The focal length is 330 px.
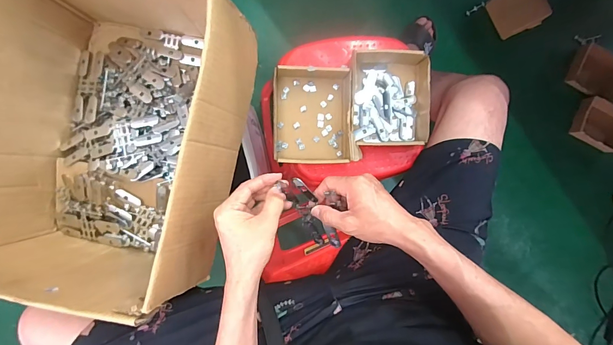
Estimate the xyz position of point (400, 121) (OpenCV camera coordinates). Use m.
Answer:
(0.178, -0.097, 0.624)

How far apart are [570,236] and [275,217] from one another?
48.65 inches

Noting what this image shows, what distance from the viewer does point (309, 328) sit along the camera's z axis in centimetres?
47.0

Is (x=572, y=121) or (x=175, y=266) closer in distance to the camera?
(x=175, y=266)

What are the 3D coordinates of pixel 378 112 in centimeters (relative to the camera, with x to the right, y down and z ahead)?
(13.6, -11.3, 62.2)

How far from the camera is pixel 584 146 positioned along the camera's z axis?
1112 mm

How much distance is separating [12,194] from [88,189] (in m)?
0.11

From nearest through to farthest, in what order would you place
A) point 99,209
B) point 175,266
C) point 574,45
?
point 175,266
point 99,209
point 574,45

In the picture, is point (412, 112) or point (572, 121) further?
point (572, 121)

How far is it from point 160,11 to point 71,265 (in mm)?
440

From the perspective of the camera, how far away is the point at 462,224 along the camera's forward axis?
516mm

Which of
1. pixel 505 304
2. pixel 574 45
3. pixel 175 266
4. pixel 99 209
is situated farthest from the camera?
pixel 574 45

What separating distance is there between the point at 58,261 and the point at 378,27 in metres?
1.08

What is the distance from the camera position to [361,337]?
411 mm

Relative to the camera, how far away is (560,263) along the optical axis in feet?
3.69

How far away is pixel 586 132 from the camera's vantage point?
43.22 inches

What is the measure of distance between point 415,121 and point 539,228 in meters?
0.83

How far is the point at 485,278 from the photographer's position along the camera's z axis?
0.39 m

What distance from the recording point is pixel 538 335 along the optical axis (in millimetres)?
367

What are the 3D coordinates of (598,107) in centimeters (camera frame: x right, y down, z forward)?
(98.3, -21.8, 107.5)

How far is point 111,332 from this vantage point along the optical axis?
495 mm

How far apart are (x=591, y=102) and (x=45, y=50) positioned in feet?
4.90

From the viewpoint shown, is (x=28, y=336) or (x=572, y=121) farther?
(x=572, y=121)
